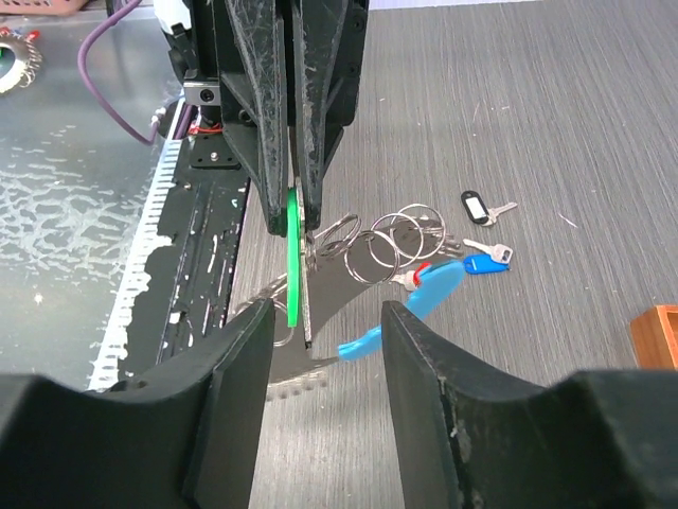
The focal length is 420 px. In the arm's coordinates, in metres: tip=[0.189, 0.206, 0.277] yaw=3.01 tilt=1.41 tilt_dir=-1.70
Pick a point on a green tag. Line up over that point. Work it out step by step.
Green tag: at (291, 260)
Going straight down, the gripper lands at: (342, 427)
Error right in the picture ~ -0.009 m
Error up in the picture ~ 0.000 m
Picture right, in the arm's axes = (cos(yaw), sin(yaw)) = (cos(3.01), sin(3.01)) = (-0.991, 0.131)
Picture up, in the arm's axes = (-sin(yaw), cos(yaw)) = (-0.131, -0.991)
Move = error right * picture right + error up * picture up = -0.009 * (-0.991, 0.131) + 0.000 * (-0.131, -0.991) = (0.009, -0.001) m
Target = tip + move = (0.189, 0.206) + (0.009, -0.001) = (0.198, 0.205) m
Distance to move = sqrt(0.009**2 + (-0.001)**2) = 0.009 m
Lined up before moving (within 0.02 m)? 0.009 < 0.02, so yes
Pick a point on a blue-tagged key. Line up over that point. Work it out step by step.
Blue-tagged key: at (485, 262)
Going straight down, the gripper lands at: (342, 427)
Error right in the picture ~ 0.155 m
Error up in the picture ~ 0.162 m
Picture right, in the arm's axes = (cos(yaw), sin(yaw)) = (cos(3.01), sin(3.01)) = (-0.991, 0.131)
Picture up, in the arm's axes = (-sin(yaw), cos(yaw)) = (-0.131, -0.991)
Move = error right * picture right + error up * picture up = 0.155 * (-0.991, 0.131) + 0.162 * (-0.131, -0.991) = (-0.175, -0.140) m
Target = tip + move = (0.189, 0.206) + (-0.175, -0.140) = (0.014, 0.066) m
Distance to move = sqrt((-0.175)**2 + (-0.140)**2) = 0.224 m
Lined up before moving (within 0.02 m)? 0.224 >= 0.02, so no
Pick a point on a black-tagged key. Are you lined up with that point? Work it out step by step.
Black-tagged key: at (477, 208)
Going straight down, the gripper lands at: (342, 427)
Error right in the picture ~ 0.157 m
Error up in the picture ~ 0.232 m
Picture right, in the arm's axes = (cos(yaw), sin(yaw)) = (cos(3.01), sin(3.01)) = (-0.991, 0.131)
Picture up, in the arm's axes = (-sin(yaw), cos(yaw)) = (-0.131, -0.991)
Move = error right * picture right + error up * picture up = 0.157 * (-0.991, 0.131) + 0.232 * (-0.131, -0.991) = (-0.186, -0.209) m
Target = tip + move = (0.189, 0.206) + (-0.186, -0.209) = (0.003, -0.003) m
Distance to move = sqrt((-0.186)**2 + (-0.209)**2) = 0.280 m
Lined up (within 0.02 m)? 0.280 >= 0.02, so no
